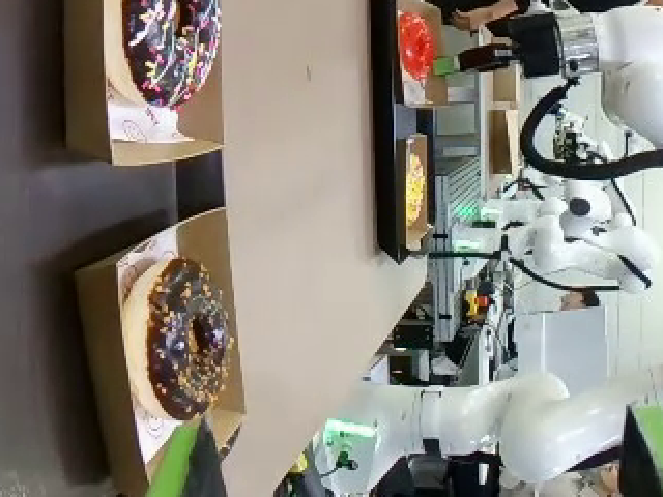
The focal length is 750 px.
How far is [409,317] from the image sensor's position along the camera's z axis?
2.750 metres

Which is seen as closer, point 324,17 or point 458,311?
point 324,17

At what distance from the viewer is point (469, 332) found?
2.872 m

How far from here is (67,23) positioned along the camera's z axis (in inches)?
13.73

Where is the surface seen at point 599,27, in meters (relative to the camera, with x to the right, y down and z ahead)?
(0.361, -0.299, 0.943)

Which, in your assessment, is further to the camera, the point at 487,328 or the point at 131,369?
the point at 487,328

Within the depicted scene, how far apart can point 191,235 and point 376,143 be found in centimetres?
54.0

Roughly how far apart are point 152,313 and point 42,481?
10.7 cm

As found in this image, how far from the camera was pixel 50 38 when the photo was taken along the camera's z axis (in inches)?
13.68

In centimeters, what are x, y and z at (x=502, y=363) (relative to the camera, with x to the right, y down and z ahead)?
(69.4, 48.1, 302.0)

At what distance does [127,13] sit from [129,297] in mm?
145

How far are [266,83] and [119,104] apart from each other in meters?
0.274

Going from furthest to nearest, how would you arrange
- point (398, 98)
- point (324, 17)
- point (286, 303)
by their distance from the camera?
point (398, 98)
point (324, 17)
point (286, 303)

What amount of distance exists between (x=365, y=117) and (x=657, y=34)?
413 mm

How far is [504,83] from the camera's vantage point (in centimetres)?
261.5

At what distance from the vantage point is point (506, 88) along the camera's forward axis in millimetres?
2635

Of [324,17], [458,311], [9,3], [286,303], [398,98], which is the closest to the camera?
[9,3]

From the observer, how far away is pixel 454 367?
2931 mm

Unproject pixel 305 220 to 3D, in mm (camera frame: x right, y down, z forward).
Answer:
(-26, -27, 736)

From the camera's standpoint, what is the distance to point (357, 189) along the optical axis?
903 millimetres

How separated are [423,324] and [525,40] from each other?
71.94 inches

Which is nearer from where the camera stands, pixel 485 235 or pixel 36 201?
pixel 36 201

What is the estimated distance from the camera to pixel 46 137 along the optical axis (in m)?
0.352
